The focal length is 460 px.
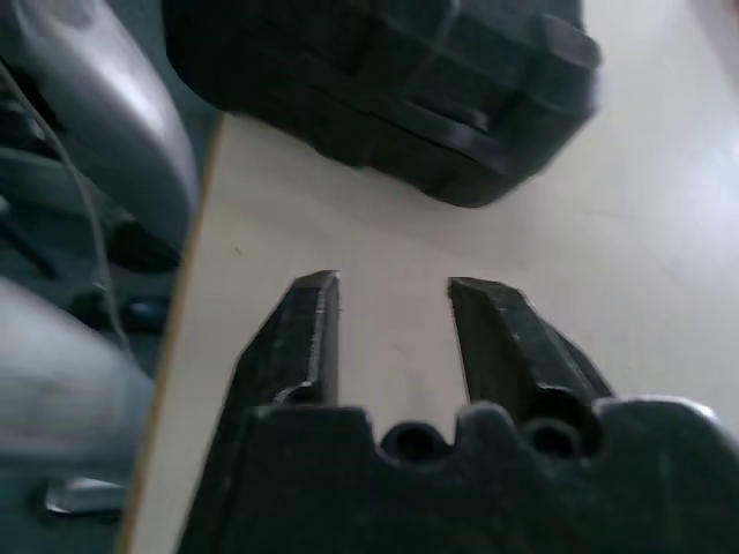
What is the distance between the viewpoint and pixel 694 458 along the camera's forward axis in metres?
0.05

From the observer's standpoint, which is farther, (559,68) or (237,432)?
(559,68)

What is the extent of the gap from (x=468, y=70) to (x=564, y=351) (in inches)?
3.72

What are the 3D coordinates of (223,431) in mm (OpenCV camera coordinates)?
(-20, 22, 63)

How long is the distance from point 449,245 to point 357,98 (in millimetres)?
61

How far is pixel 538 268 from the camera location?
0.18 m

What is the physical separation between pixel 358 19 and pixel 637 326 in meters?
0.16

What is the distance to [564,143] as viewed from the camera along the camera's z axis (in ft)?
0.51

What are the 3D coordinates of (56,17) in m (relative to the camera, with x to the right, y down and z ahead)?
(-0.236, -0.195, 0.343)

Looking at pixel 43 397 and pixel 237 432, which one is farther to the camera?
pixel 43 397

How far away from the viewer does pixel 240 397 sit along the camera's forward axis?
0.07 metres

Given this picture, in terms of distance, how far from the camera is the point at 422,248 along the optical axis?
0.533ft

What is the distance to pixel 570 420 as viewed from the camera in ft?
0.21

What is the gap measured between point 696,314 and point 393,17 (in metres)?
0.18

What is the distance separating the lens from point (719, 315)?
0.677ft

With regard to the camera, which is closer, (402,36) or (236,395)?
(236,395)

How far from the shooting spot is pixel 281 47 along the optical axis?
134 millimetres
